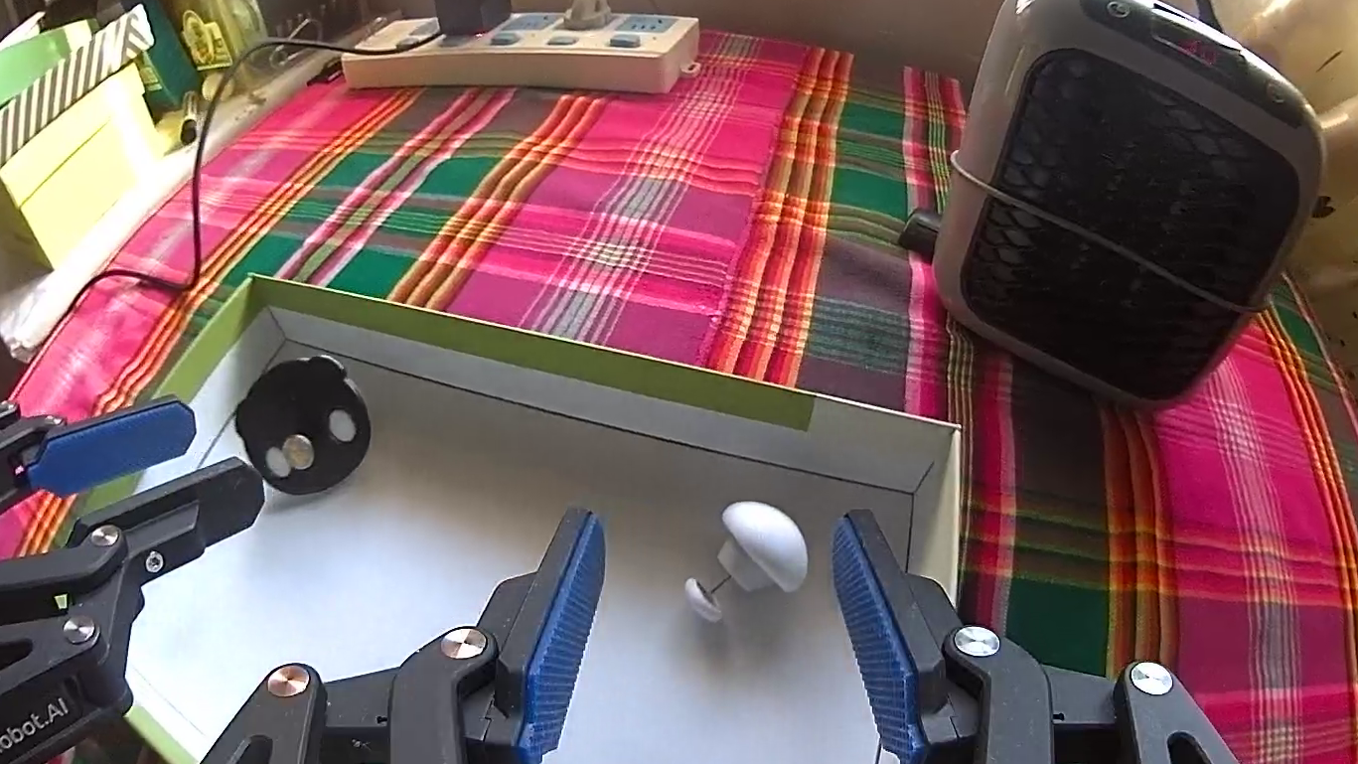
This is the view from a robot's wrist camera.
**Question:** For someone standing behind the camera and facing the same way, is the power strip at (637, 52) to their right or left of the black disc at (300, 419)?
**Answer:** right

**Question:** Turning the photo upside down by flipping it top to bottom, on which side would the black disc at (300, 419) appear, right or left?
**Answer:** left

